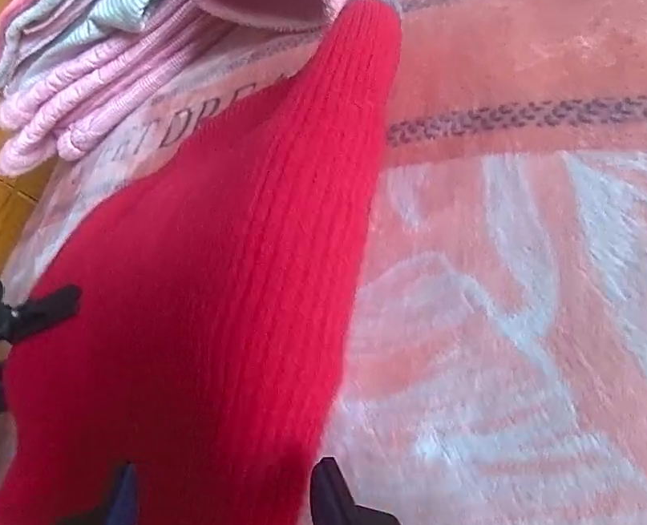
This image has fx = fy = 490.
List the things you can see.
Red knit fabric, patterned blanket, folded pink fabrics, black gripper parts

how far is the soft pink blanket at (582, 296) from the spot at pixel (10, 118) in real life
I need it in millimetres.
~601 mm

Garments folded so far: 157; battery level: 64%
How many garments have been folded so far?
So far, 157 garments have been folded.

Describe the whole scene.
A piece of red ribbed knitwear is spread over a soft pink and white blanket with a dark patterned stripe and some lettering. Folded pink and pale fabrics are stacked at the upper left. Black gripper parts show at the left and bottom edges.

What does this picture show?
A red ribbed knit garment or cloth lies on a pink and white patterned blanket, with black gripper parts at the edges of the view.

